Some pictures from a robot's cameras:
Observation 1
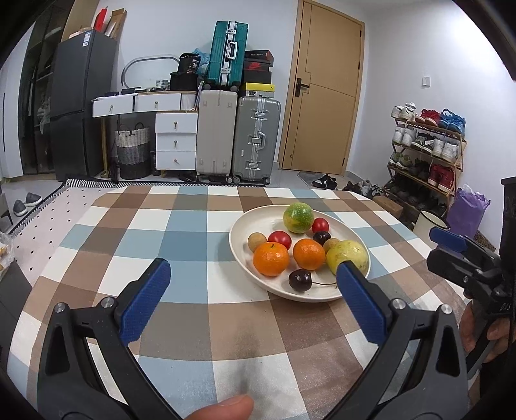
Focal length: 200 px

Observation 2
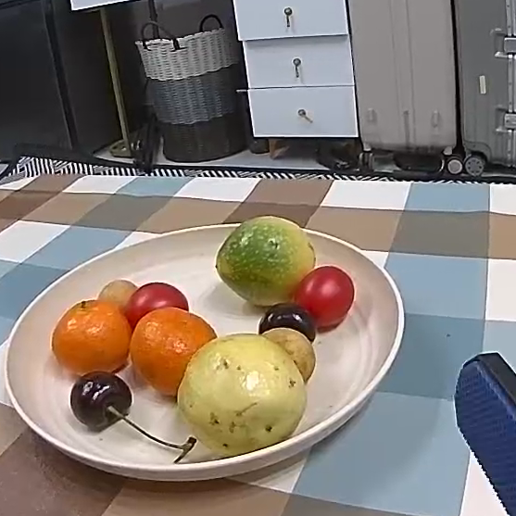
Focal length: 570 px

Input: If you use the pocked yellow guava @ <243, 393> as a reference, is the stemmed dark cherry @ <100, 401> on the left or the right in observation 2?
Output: left
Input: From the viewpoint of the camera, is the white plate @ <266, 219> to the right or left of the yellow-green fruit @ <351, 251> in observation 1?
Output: left
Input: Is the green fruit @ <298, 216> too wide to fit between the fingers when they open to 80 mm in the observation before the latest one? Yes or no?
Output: no
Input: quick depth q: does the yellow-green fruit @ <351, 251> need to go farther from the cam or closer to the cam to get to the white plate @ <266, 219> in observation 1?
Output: farther
